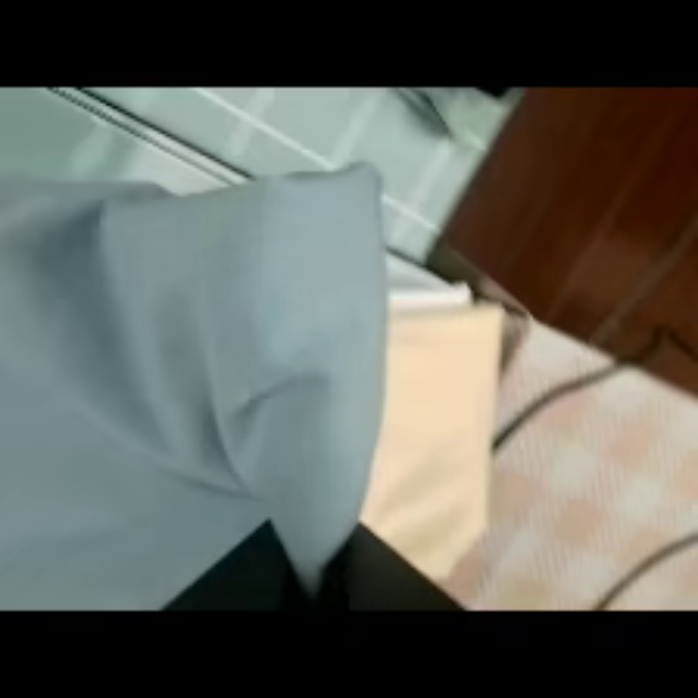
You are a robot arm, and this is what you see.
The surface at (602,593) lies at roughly 57.5 cm from the camera.
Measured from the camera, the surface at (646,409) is 54.2 cm away.
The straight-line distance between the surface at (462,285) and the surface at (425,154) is 8.8 cm.
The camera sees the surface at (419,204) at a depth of 43.6 cm.
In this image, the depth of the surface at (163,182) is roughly 39.1 cm.
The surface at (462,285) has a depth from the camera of 46.6 cm.
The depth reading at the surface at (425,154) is 42.9 cm.
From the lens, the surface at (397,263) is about 44.1 cm away.
